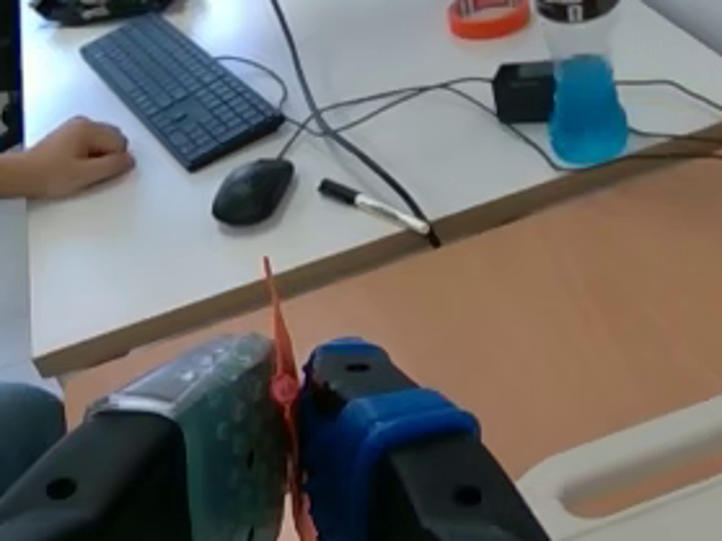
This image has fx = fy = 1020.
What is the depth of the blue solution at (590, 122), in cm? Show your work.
Actual size ≈ 9.0 cm
Endpoints: (590, 58), (590, 164)
Apparent size = 164 − 58 = 106 px
Depth = focal length × actual size ÷ apparent size = 1020 × 9.0 ÷ 106 = 86.6 cm
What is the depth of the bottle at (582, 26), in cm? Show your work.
Actual size ≈ 5.4 cm
Endpoints: (544, 29), (612, 25)
Apparent size = √((612 − 544)² + (29 − 25)²) = 68 px
Depth = focal length × actual size ÷ apparent size = 1020 × 5.4 ÷ 68 = 81.0 cm
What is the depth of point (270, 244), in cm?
89.3
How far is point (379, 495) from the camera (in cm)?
10.3
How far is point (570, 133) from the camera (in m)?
0.888
